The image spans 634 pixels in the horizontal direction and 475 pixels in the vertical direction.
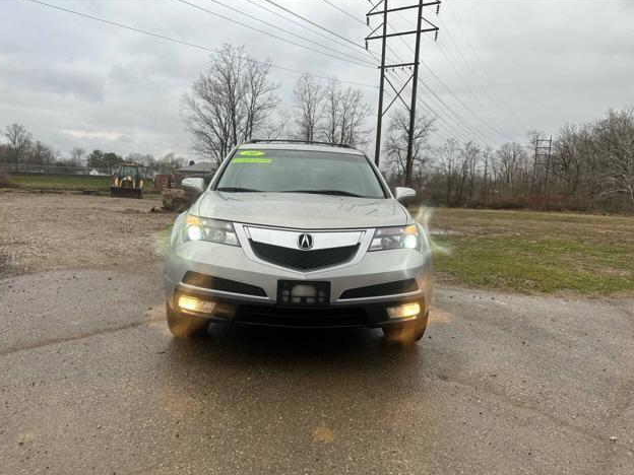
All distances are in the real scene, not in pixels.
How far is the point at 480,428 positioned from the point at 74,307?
4.03m

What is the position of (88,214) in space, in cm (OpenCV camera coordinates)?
(-785, -79, 1513)

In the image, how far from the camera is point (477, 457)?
2.30 meters

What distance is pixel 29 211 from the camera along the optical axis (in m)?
15.1

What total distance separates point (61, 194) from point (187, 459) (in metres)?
34.4

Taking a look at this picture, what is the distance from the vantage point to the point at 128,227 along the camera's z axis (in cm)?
1192

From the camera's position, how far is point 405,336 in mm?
3594

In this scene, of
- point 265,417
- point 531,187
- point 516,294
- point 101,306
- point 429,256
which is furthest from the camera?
point 531,187

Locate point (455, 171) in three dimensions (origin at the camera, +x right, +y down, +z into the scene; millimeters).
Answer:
(15711, -7538, 49785)

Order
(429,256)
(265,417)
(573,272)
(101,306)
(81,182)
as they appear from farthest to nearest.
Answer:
(81,182) → (573,272) → (101,306) → (429,256) → (265,417)

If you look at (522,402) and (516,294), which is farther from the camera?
(516,294)

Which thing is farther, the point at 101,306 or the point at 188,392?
the point at 101,306

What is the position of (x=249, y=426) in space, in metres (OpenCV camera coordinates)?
(-0.38, 1.07, 2.48)

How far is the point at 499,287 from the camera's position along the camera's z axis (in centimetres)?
653

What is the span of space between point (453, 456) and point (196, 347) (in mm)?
2106

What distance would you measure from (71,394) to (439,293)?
453 cm

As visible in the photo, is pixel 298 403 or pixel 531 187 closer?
pixel 298 403

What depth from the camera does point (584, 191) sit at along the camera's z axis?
4787 cm

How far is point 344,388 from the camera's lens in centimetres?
298

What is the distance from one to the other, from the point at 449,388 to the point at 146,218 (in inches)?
554

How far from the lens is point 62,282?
554 cm

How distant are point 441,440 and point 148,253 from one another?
688cm

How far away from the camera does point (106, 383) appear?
9.60 feet
